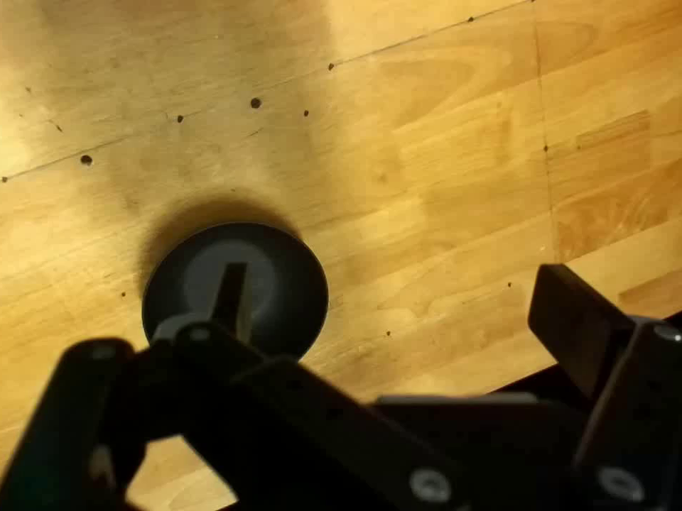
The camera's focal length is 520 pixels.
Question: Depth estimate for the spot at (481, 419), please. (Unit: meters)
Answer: Roughly 0.095 meters from the viewpoint.

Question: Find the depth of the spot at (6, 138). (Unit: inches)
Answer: Its depth is about 14.3 inches.

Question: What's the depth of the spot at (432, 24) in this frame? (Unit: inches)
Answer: About 16.7 inches from the camera.

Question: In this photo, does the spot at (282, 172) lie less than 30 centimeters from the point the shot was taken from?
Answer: No.

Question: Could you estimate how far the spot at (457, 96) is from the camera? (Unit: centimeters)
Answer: Roughly 45.2 centimeters from the viewpoint.

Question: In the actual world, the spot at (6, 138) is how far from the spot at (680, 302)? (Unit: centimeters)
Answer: That's roughly 68.7 centimeters.

